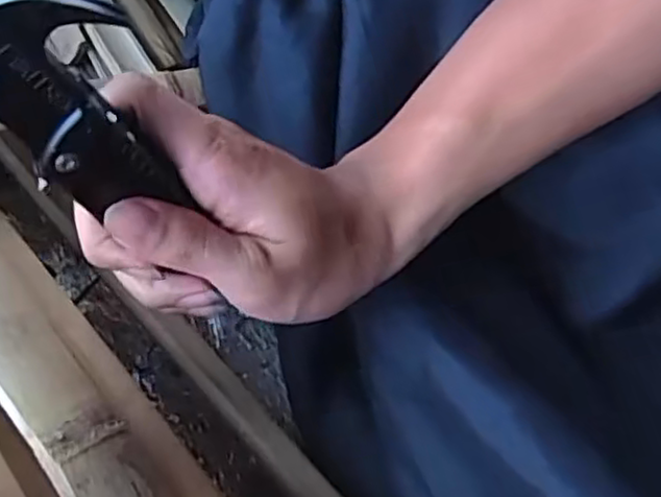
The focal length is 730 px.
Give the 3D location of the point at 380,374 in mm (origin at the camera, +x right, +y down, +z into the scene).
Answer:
(19, 51, 316)

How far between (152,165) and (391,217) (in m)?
0.103

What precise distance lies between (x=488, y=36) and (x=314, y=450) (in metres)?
0.219

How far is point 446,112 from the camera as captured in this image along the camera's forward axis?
0.984 ft

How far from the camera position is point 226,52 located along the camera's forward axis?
1.155 ft

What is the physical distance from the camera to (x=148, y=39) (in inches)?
16.02

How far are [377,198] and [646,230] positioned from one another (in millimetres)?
134

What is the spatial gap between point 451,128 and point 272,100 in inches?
3.65

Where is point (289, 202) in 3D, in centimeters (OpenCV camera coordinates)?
(-1.5, -1.7, 25.6)

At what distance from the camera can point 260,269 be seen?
0.255 metres

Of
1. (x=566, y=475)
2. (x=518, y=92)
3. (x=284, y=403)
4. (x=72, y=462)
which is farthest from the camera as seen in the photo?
(x=284, y=403)

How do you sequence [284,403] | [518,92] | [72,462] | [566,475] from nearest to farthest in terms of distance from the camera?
1. [72,462]
2. [566,475]
3. [518,92]
4. [284,403]

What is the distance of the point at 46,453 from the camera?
0.786 feet

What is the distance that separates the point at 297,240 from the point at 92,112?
88 mm

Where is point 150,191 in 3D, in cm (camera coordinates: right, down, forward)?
(-6.0, -1.9, 23.8)

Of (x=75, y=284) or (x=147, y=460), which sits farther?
(x=75, y=284)

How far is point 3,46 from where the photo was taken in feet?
0.572

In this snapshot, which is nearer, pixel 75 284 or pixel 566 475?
pixel 566 475

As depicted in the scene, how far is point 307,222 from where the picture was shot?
260mm

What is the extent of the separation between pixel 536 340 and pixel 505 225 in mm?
69

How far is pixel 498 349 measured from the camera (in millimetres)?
301

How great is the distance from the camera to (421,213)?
0.300m

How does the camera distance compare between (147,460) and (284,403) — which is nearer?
(147,460)
